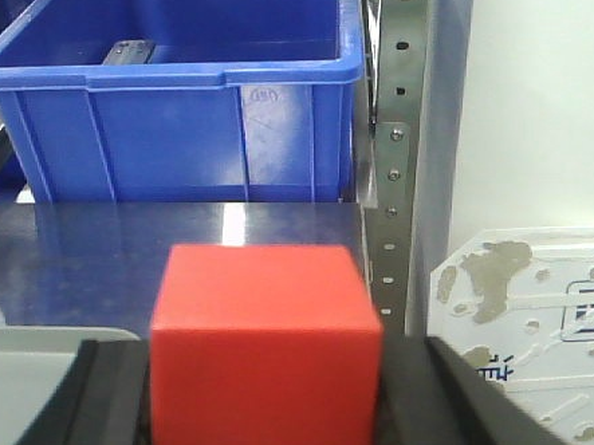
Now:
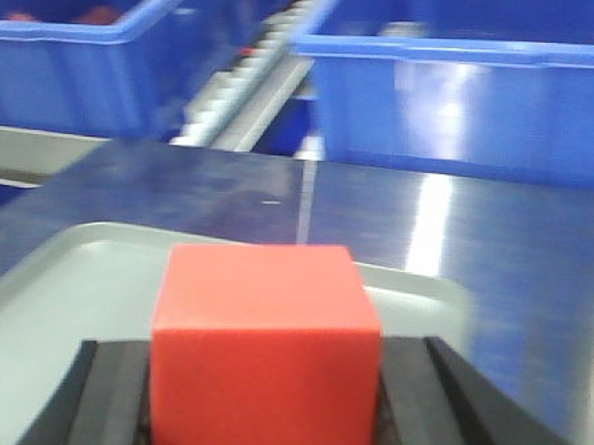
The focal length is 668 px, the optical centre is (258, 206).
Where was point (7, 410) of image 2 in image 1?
out of view
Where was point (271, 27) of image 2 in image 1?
out of view
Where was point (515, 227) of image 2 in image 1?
hidden
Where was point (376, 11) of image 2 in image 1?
[102, 31]
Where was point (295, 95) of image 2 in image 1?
hidden
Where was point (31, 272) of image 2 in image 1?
out of view
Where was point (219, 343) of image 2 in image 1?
moved
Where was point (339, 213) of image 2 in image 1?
[41, 265]
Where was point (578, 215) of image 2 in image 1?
[284, 231]
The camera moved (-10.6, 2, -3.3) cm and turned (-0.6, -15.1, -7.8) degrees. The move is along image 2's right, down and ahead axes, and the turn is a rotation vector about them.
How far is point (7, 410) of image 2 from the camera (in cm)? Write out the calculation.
Same point in image 1: out of view, so can't triangulate
Depth ≈ 41.3 cm
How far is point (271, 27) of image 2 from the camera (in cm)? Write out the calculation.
Same point in image 1: out of view, so can't triangulate
Depth ≈ 114.2 cm
